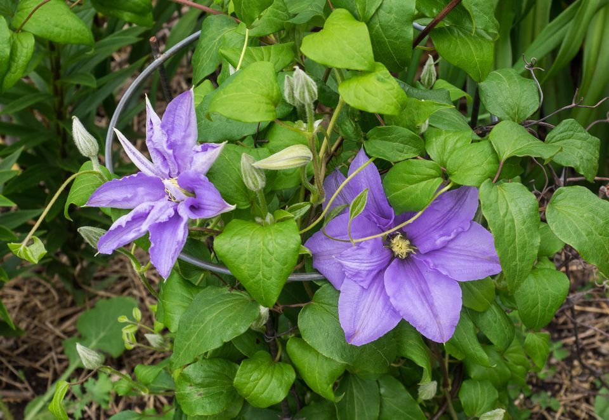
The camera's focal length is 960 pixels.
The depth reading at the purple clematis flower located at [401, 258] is 68.3 centimetres.
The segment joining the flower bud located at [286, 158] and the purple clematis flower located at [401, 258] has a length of 13.2 centimetres.
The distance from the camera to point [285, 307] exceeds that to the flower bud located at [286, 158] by 12.9 centimetres.
